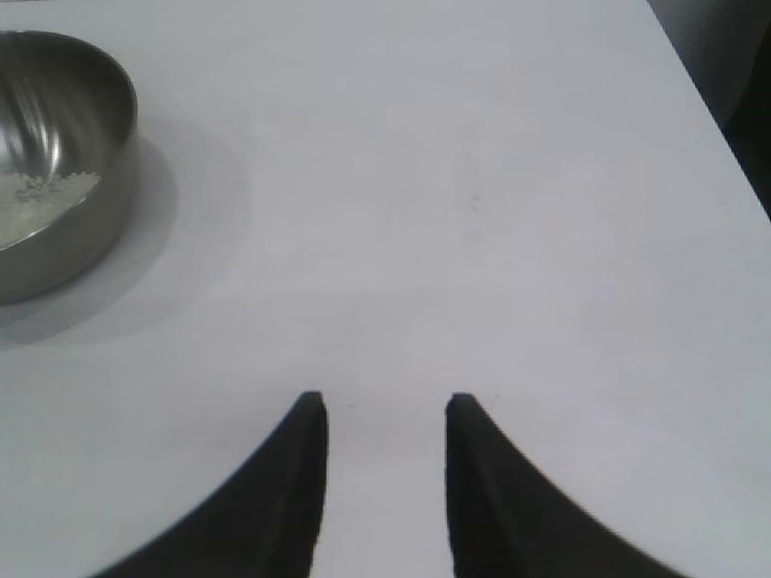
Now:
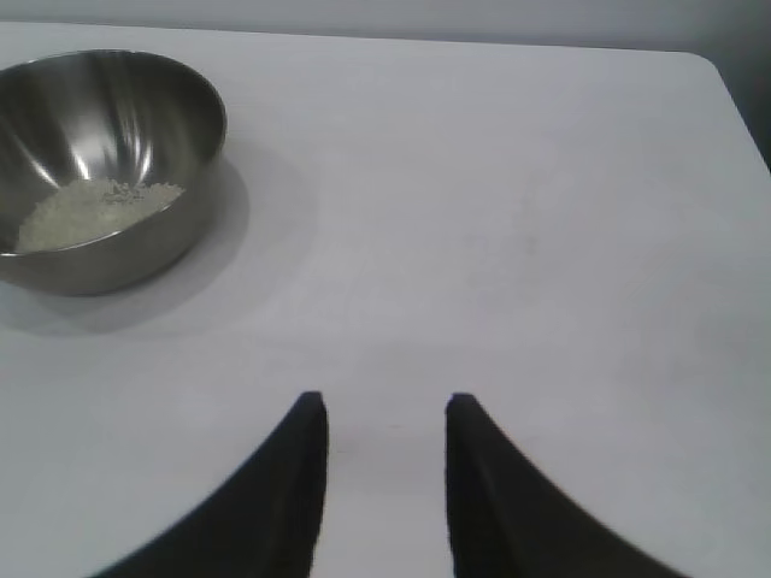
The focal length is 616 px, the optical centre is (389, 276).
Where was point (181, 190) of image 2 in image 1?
[98, 178]
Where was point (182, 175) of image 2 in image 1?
[97, 161]
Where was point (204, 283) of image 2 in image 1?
[137, 274]
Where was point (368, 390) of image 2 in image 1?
[324, 364]
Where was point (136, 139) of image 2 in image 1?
[41, 127]
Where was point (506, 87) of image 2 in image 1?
[429, 33]
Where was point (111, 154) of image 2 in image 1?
[15, 147]
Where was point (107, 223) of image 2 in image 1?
[24, 222]
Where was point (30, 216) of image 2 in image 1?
out of view
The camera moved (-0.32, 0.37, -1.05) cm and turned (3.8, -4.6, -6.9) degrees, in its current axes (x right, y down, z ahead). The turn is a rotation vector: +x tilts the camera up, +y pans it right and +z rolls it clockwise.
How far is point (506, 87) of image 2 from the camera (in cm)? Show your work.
Match in image 1: (429, 33)
Lens distortion: small
With the camera's turn undone = (429, 33) rotated by (-3.8, 4.6, 6.9) degrees = (504, 86)
Shift in x = 504 - 506 = -2 px, too small to triangulate
Depth ≈ 59.1 cm
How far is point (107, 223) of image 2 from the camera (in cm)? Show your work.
Match in image 1: (24, 222)
Lens distortion: small
With the camera's turn undone = (24, 222) rotated by (-3.8, 4.6, 6.9) degrees = (96, 226)
Shift in x = 96 - 107 = -11 px
Pixels from centre = 96 - 389 = -293 px
Depth = (focal length * move right - pixels from centre * move ahead) / shift = (616 * (-0.32) - (-293) * (-1.05)) / (-11) = (-197.12 - 307.65) / (-11) = -504.77 / (-11) = 45.9 cm
